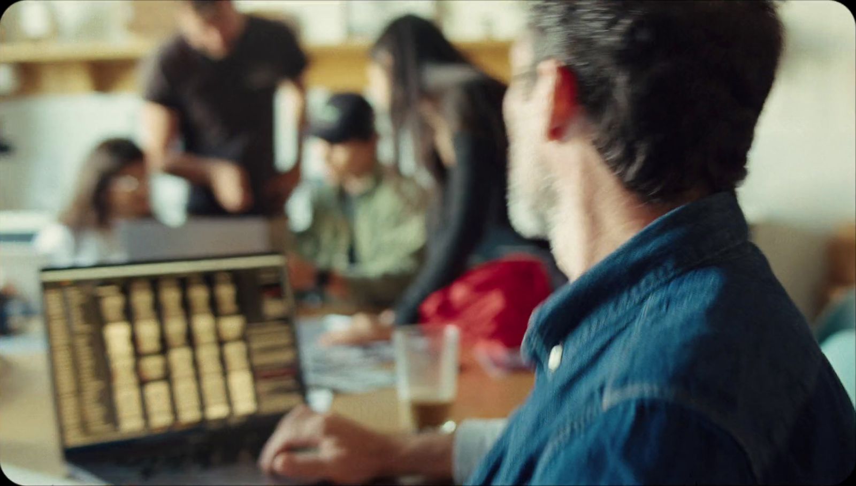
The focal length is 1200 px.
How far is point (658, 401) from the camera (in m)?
1.344
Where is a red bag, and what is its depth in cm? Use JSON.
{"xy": [490, 301], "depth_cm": 234.3}
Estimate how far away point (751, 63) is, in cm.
152.3
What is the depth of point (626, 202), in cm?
154.3
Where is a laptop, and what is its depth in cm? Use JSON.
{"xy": [195, 237], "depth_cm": 231.6}
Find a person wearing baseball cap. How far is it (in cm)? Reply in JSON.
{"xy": [355, 213], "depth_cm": 392.6}
